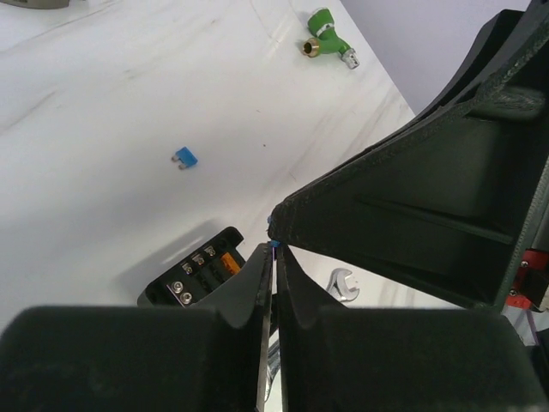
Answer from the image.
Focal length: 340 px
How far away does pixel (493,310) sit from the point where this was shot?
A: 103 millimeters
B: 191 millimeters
A
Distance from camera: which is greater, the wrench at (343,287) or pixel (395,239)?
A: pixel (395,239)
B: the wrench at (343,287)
B
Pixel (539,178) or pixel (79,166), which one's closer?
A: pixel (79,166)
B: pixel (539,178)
B
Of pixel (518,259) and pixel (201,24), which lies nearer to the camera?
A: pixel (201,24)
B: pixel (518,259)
B
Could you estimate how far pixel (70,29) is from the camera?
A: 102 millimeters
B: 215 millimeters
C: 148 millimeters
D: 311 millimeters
D
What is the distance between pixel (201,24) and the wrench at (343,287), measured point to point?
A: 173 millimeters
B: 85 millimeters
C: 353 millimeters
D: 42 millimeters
C
